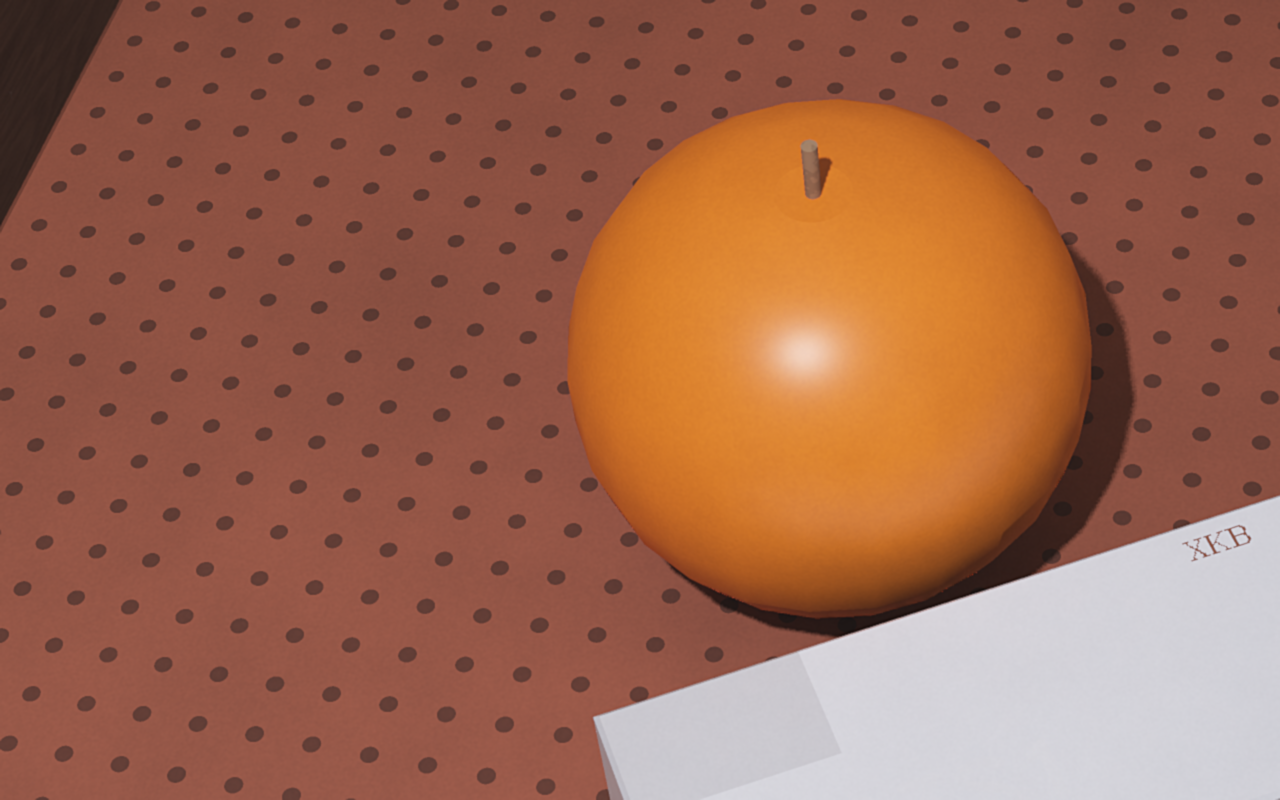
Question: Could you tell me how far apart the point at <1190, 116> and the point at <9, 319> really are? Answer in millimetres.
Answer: 219 millimeters.

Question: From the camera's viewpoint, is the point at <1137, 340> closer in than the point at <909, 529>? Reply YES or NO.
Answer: NO.

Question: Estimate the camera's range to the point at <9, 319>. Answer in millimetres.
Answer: 573 millimeters.

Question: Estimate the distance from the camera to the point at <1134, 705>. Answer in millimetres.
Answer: 450 millimeters.

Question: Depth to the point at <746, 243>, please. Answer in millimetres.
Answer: 465 millimeters.

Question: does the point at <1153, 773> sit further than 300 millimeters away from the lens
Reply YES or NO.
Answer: YES.

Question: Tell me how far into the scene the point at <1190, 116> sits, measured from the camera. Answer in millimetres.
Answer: 575 millimeters.

